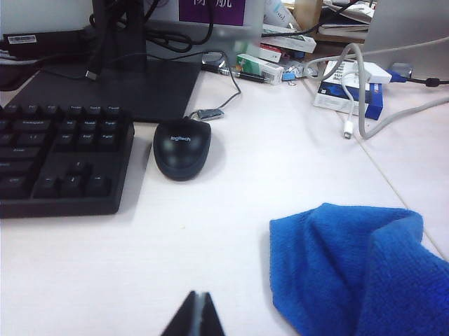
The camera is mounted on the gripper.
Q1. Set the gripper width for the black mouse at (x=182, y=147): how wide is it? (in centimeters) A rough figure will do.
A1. Approx. 6 centimeters

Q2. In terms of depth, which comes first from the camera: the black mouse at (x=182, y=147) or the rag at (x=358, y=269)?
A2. The rag

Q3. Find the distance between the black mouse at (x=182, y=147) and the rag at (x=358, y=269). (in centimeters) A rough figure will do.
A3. Approx. 19 centimeters

